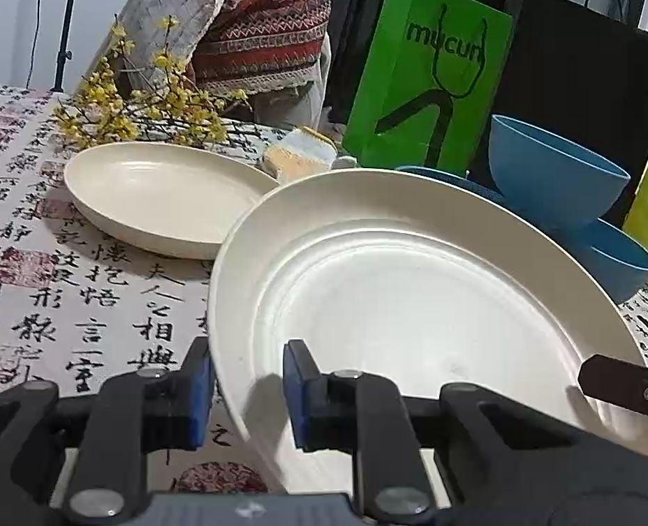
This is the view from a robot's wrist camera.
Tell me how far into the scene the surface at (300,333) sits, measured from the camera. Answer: approximately 18.3 cm
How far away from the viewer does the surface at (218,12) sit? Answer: approximately 96.6 cm
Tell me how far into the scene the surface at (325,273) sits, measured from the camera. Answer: approximately 20.8 cm
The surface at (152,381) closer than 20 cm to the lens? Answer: yes
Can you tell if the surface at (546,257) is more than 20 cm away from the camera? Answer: yes
